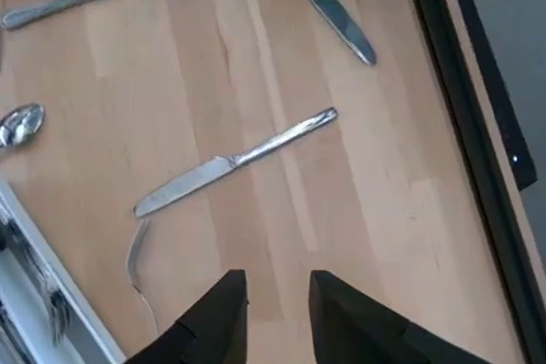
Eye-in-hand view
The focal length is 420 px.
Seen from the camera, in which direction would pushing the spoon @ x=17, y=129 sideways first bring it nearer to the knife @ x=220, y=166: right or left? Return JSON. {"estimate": "right"}
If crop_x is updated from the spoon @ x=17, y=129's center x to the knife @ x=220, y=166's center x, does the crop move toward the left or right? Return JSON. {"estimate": "right"}
